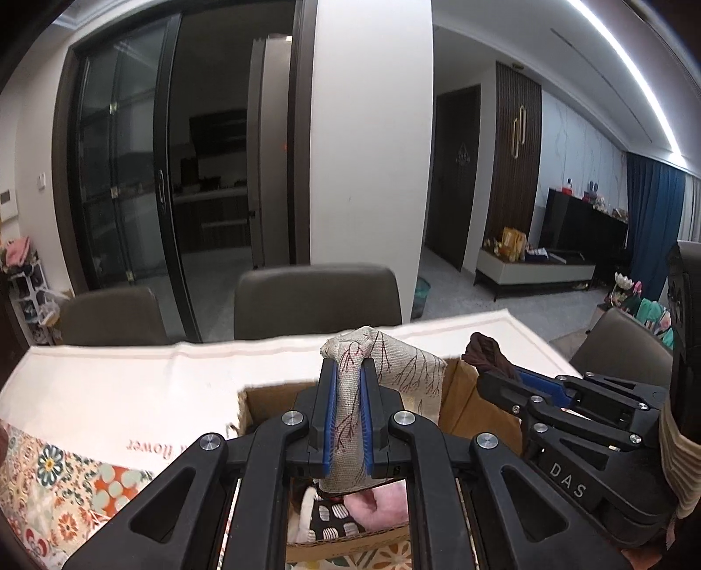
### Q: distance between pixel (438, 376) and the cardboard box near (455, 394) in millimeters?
Roughly 164 mm.

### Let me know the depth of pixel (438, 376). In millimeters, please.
Roughly 149 mm.

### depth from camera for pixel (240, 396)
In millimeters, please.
Roughly 215 mm.

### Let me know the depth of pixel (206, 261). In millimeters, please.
Roughly 2858 mm.

